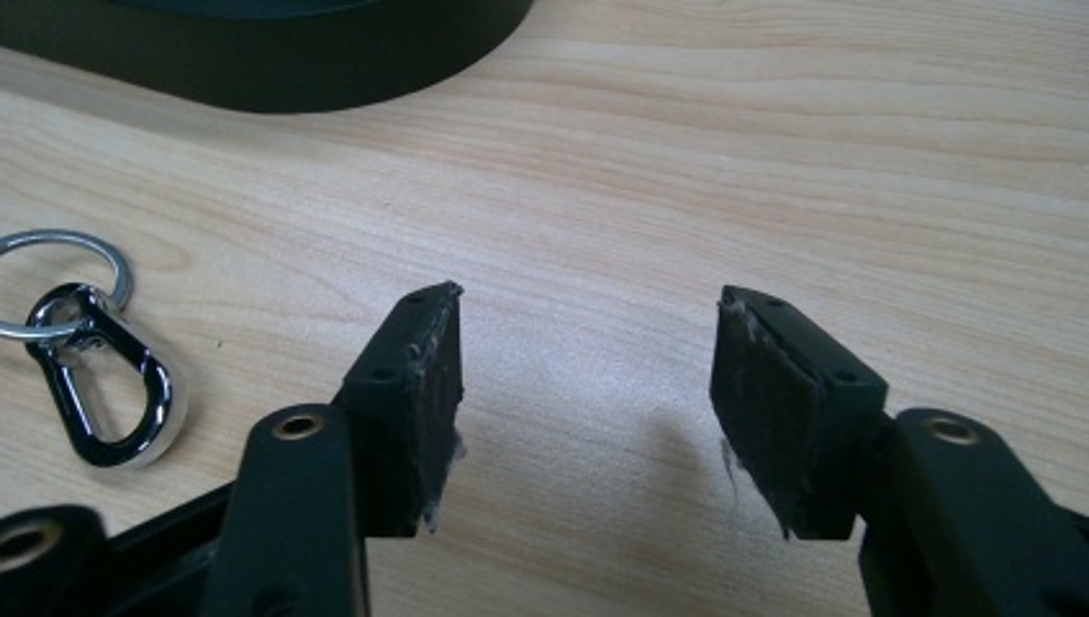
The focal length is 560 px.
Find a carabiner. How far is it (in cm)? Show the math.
Pixel: (78, 302)
Edges: (59, 412), (141, 341)
Size in pixels = sqrt((141 - 59)^2 + (412 - 341)^2) = 108 px
Physical size ≈ 2.1 cm
Distance from the camera = focal length * physical size / size in pixels = 560 * 2.1 / 108 = 10.9 cm
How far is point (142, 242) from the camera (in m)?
0.138
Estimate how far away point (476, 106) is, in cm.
16.4
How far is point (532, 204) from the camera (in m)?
0.146
